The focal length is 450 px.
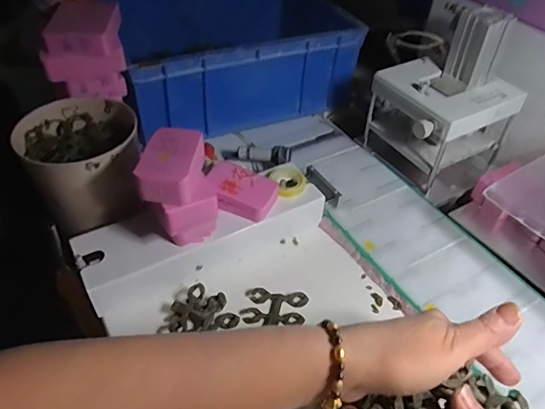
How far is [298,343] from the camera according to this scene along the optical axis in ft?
0.85

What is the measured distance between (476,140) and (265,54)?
295 millimetres

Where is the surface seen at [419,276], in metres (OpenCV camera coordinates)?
(0.150, 0.073, 0.459)

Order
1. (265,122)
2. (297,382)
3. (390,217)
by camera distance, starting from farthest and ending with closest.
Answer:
(265,122)
(390,217)
(297,382)

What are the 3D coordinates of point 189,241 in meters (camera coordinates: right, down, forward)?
(-0.081, 0.036, 0.441)

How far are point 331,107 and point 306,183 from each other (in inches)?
9.09

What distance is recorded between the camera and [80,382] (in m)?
0.24

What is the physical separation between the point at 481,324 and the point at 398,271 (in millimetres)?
183

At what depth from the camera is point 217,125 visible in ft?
2.03

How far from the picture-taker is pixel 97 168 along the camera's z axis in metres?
0.42

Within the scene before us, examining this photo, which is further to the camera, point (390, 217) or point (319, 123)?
point (319, 123)

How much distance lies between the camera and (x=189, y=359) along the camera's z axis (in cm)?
24.7

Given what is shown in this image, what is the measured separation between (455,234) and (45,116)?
18.16 inches

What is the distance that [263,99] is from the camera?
0.63 metres

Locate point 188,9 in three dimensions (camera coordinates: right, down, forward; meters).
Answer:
(-0.136, -0.316, 0.738)

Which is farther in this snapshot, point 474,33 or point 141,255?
point 474,33

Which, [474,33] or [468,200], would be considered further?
[468,200]

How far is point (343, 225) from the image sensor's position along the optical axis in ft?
1.68

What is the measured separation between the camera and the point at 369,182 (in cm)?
56.3

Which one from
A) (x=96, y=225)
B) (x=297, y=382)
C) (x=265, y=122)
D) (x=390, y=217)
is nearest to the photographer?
(x=297, y=382)

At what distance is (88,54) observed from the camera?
0.45 m

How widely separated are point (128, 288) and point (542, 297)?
0.40 metres

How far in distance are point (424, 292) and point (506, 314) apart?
0.529 ft
